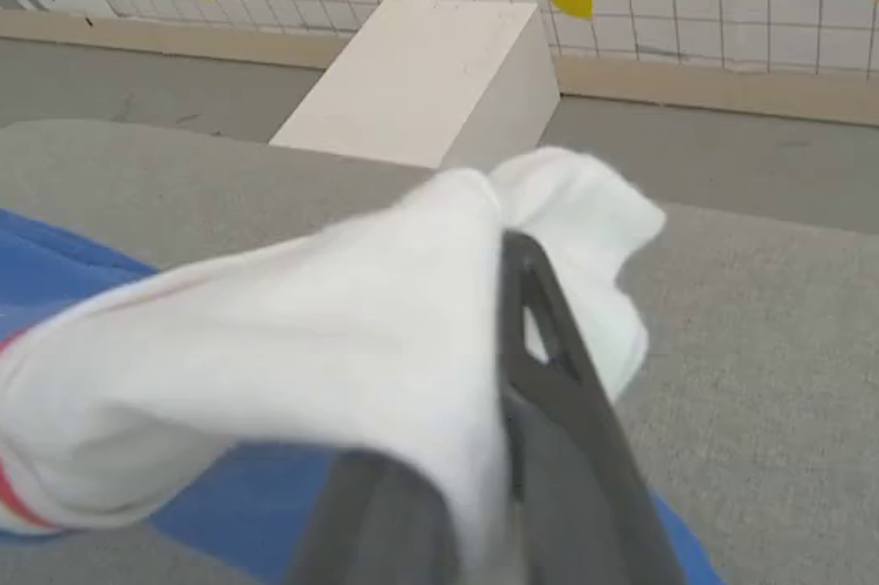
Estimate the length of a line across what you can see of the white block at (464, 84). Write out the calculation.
True size ≈ 28.6 cm
Edges: (323, 78), (557, 89)
Size in the image = sqrt((557 - 323)^2 + (89 - 78)^2) = 234 px
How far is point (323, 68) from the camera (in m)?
1.26
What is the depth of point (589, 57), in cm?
100.1
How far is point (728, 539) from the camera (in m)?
0.29
